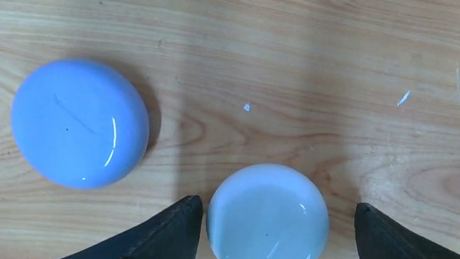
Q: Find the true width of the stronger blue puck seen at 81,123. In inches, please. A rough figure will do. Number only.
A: 2
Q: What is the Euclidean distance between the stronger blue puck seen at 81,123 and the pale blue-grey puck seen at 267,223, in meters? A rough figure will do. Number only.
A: 0.08
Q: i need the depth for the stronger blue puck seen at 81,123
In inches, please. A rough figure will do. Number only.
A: 5
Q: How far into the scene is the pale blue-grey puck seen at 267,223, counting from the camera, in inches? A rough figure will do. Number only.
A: 5
